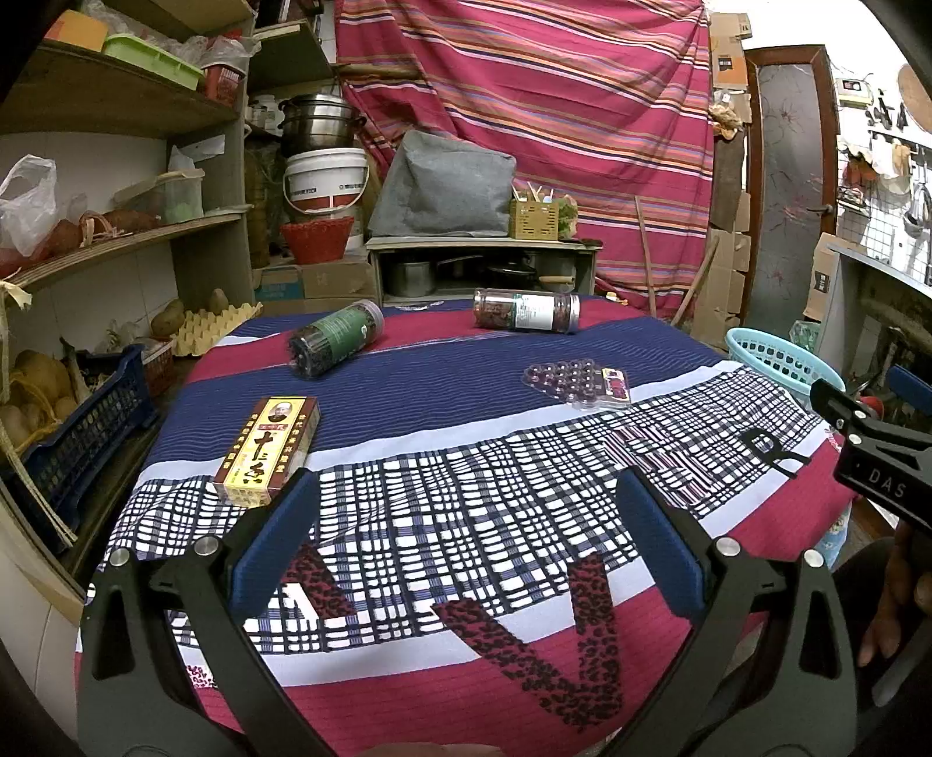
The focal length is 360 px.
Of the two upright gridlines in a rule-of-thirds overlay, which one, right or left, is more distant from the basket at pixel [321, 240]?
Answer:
right
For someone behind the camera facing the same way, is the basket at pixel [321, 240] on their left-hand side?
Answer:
yes
